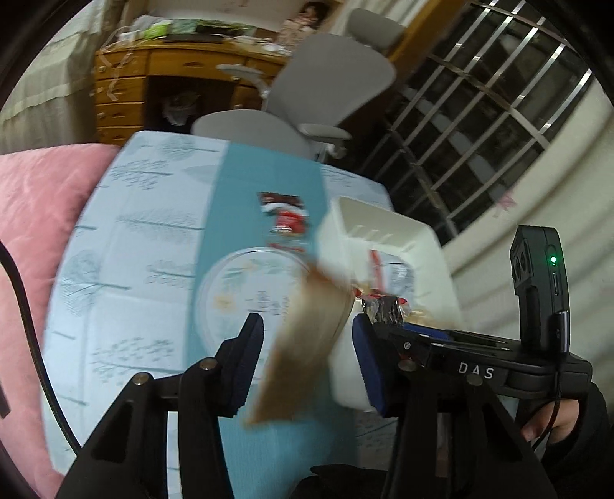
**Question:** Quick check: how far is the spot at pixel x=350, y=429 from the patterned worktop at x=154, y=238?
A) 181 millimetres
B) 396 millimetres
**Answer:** B

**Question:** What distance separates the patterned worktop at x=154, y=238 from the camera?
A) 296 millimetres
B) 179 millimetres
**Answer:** A

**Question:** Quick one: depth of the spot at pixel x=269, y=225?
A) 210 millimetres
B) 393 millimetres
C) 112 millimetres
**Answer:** B

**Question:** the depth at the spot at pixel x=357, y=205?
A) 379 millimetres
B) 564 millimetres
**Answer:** A

